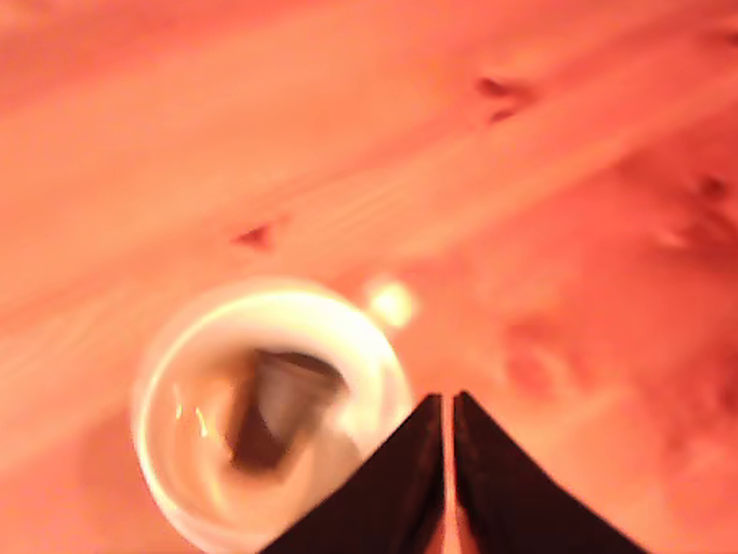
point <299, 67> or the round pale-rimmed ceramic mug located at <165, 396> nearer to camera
round pale-rimmed ceramic mug located at <165, 396>
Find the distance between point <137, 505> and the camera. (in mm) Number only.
290
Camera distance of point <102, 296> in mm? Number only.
313
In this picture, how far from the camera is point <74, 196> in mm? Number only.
324
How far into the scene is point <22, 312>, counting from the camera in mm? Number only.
306
